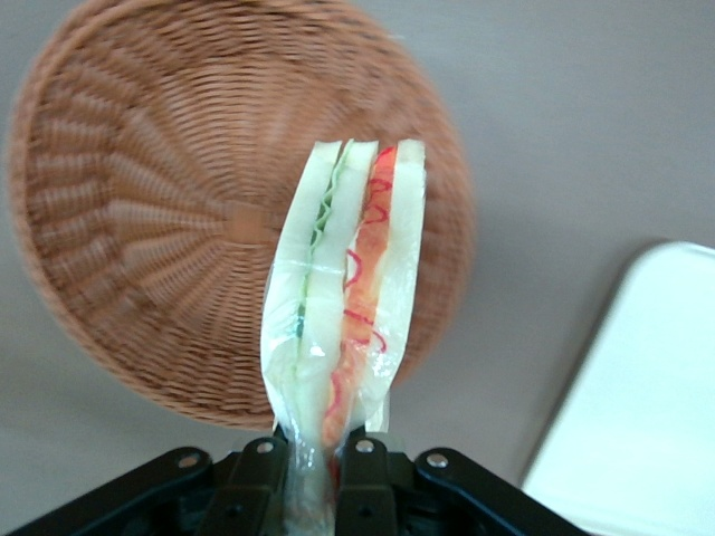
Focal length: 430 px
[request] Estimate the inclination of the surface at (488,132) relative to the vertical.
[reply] 90°
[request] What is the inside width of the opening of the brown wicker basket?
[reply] 27.8 cm
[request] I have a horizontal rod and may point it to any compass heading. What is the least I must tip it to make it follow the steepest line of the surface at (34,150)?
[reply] 61°
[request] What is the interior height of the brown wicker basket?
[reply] 4.4 cm
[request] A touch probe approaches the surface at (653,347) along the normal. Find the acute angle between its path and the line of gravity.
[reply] 1°
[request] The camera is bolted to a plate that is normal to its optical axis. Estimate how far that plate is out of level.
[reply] 19°
